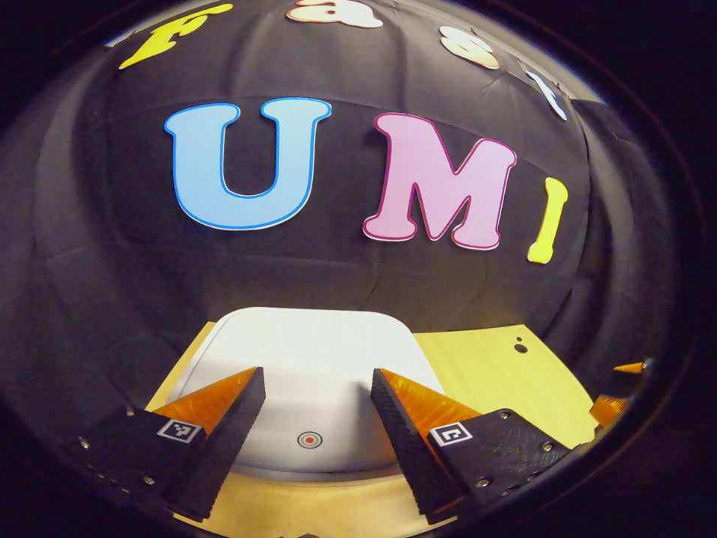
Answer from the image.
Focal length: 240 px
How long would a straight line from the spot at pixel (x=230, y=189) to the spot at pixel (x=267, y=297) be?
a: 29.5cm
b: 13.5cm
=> a
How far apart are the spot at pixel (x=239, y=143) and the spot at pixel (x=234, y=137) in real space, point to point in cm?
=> 1.7cm
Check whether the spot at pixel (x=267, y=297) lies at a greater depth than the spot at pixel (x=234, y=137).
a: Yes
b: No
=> a
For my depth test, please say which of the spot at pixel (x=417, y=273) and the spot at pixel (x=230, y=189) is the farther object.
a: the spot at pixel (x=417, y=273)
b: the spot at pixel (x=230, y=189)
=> a
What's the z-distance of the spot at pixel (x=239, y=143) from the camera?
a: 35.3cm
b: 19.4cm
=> a
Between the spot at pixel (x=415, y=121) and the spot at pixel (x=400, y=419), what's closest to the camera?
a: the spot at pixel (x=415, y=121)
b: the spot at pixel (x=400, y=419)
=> b
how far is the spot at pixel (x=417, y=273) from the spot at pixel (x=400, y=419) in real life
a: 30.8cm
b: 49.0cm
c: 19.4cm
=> b
